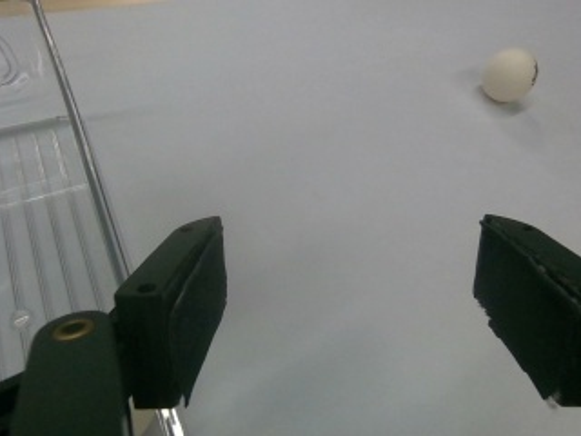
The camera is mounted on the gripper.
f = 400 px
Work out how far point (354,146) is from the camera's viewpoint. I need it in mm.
263 mm
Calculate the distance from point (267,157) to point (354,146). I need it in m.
0.060 m
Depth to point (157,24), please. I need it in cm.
31.0 cm
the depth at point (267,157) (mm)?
249 mm
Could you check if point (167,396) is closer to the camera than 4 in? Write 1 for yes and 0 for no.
1
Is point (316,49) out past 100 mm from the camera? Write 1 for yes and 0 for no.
1
